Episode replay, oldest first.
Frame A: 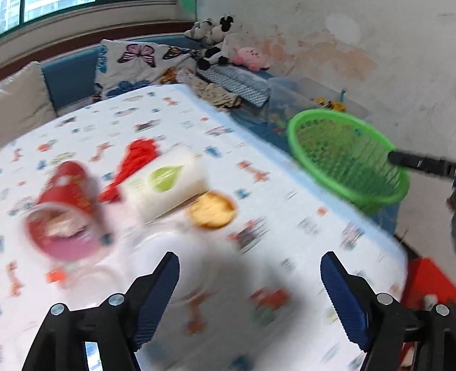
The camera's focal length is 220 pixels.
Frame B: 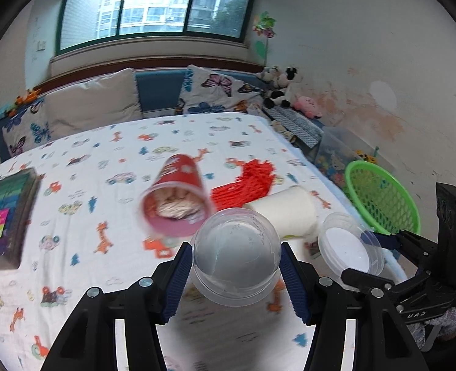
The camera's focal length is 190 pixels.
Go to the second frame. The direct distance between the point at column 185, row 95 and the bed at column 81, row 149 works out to 87.1 cm.
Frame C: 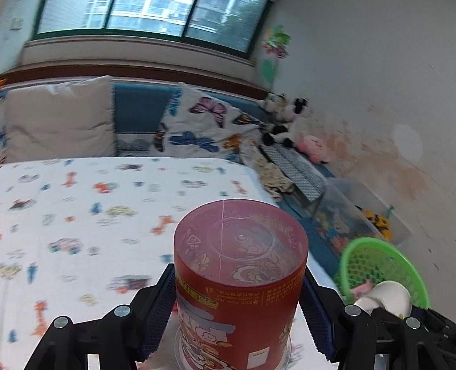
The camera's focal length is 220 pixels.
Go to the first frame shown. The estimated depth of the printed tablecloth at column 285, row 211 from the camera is 28.9 cm.
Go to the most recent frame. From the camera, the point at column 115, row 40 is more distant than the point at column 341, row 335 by 124.8 cm.
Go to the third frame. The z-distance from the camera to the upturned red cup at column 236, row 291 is 7.1 cm.
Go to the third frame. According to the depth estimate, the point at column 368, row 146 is 101.1 cm from the camera.
